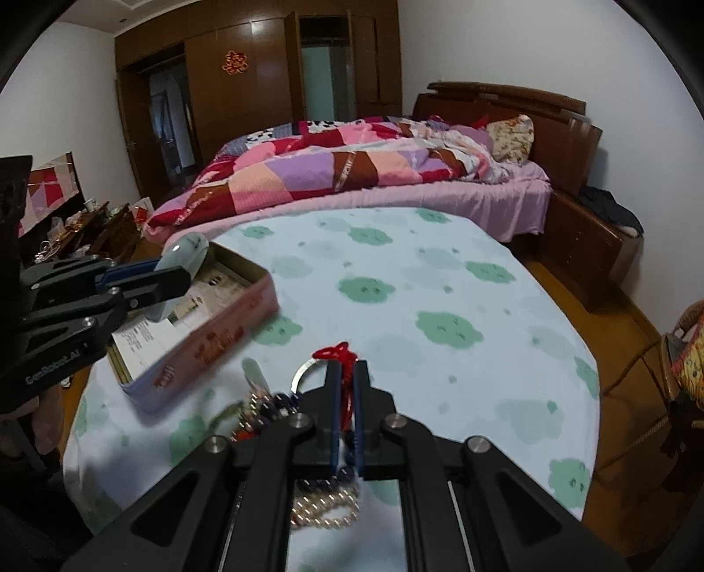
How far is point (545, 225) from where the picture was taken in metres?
1.187 meters
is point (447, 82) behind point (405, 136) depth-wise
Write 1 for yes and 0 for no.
1
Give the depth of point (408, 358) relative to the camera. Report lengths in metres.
0.241 meters
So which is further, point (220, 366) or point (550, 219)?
point (550, 219)
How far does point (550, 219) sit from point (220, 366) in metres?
1.648 meters
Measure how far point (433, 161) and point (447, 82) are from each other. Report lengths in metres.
1.678 meters
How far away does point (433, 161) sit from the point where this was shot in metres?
1.076 meters
